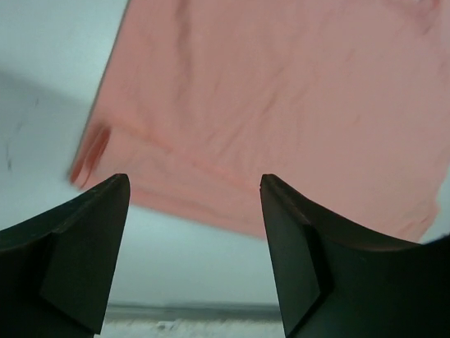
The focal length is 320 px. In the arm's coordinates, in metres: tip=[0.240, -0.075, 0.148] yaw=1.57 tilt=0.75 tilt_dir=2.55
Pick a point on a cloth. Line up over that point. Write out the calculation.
Cloth: at (285, 60)
Spot straight below the gripper: (119, 121)
Offset right in the image ≈ 0.178 m
Offset up in the image ≈ 0.049 m
Image right, in the arm's axes = (cos(yaw), sin(yaw)) = (cos(1.57), sin(1.57)) = (0.001, 1.000)
Image up, in the arm's axes = (-sin(yaw), cos(yaw)) = (-1.000, 0.001)
Move = offset right × image right + offset up × image up = 0.178 × (0.001, 1.000) + 0.049 × (-1.000, 0.001) = (-0.049, 0.178) m
Target = tip + move = (0.240, -0.075) + (-0.049, 0.178) = (0.191, 0.103) m
Distance to move = √((-0.049)² + 0.178²) = 0.185 m
Already lined up (within 0.02 m)? 0.185 ≥ 0.02, so no
